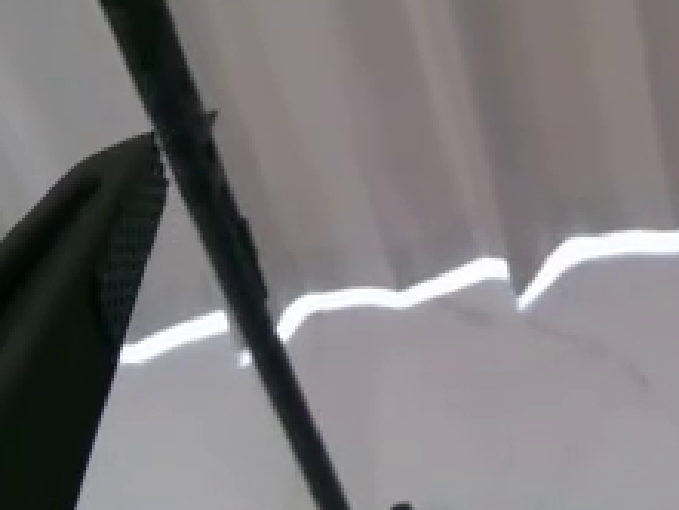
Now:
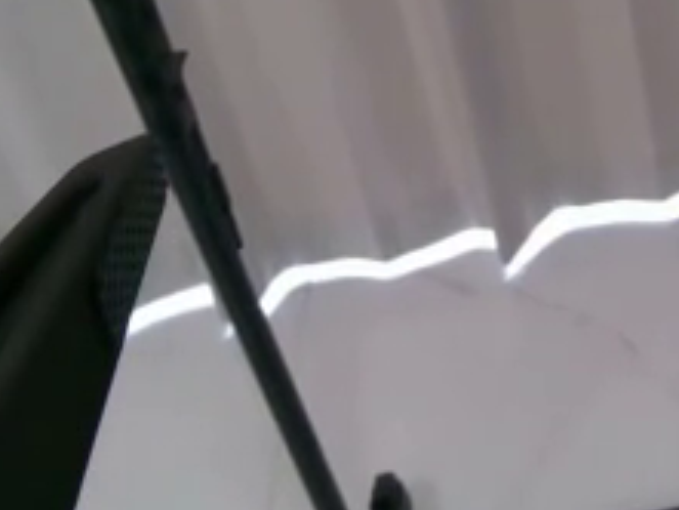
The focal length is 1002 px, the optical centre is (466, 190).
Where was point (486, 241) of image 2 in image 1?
[499, 270]
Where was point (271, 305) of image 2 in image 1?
[287, 332]
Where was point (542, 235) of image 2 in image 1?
[554, 265]
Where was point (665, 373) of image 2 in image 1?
[676, 405]
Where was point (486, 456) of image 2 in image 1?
[500, 487]
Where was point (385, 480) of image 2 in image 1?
out of view
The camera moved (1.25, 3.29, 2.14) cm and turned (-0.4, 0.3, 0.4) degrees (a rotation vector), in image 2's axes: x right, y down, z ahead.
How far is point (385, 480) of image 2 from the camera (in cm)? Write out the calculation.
Same point in image 1: out of view, so can't triangulate
Depth ~ 108.6 cm
